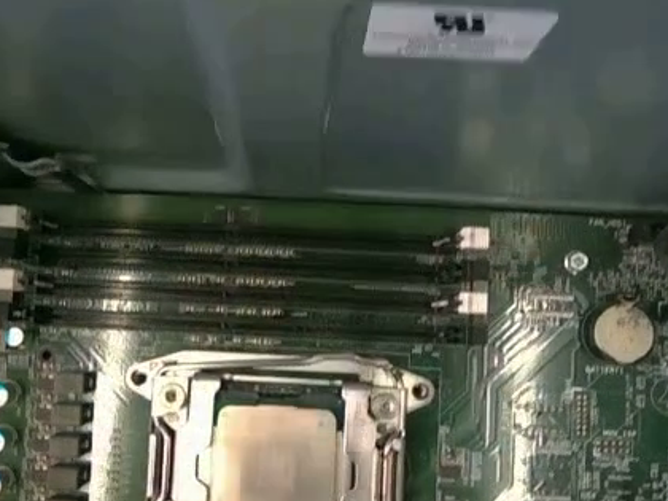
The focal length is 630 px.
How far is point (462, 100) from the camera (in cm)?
13.4
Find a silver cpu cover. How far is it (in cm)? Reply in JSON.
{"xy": [264, 441], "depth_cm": 20.1}
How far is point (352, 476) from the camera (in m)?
0.202
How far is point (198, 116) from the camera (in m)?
0.155
